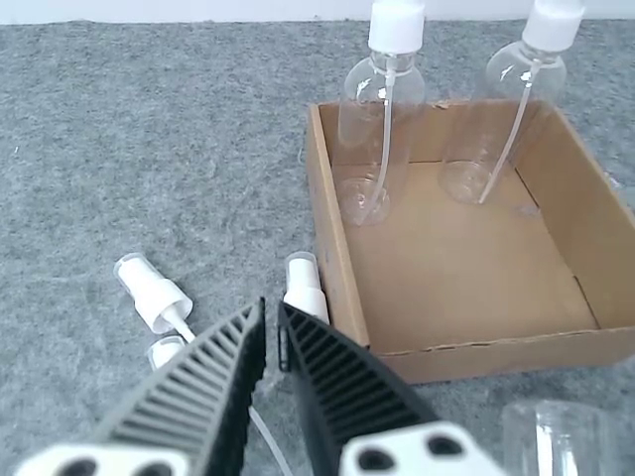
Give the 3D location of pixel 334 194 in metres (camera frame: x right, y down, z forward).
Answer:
(0.010, -0.027, 0.254)

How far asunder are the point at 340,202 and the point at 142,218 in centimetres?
13.3

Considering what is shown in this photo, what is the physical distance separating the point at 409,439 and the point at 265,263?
21.3 centimetres

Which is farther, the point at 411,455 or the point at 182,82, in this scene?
the point at 182,82

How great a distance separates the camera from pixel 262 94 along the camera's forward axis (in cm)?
38.9

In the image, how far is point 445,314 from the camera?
0.899 ft

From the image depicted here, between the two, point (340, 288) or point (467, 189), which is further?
point (467, 189)

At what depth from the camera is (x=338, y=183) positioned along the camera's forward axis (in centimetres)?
30.1

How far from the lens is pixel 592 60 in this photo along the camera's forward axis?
0.434 m

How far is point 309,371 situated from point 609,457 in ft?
0.673

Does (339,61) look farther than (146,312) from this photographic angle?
Yes

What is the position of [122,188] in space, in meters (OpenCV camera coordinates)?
(-0.135, -0.037, 0.313)

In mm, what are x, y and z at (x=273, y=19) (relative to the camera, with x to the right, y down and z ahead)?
(-45, -230, 463)

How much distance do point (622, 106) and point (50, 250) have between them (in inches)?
18.49

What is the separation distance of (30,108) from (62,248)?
15.5 cm

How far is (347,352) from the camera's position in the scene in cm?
10.5

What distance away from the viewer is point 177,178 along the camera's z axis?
12.71 inches

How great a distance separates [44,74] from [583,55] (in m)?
0.501

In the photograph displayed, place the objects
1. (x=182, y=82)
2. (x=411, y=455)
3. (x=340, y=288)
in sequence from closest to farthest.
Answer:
(x=411, y=455) < (x=340, y=288) < (x=182, y=82)

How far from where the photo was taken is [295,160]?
1.121 feet

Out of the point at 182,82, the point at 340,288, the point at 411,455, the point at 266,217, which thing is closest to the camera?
the point at 411,455

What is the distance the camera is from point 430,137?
1.087 ft

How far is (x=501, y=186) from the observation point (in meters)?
0.337
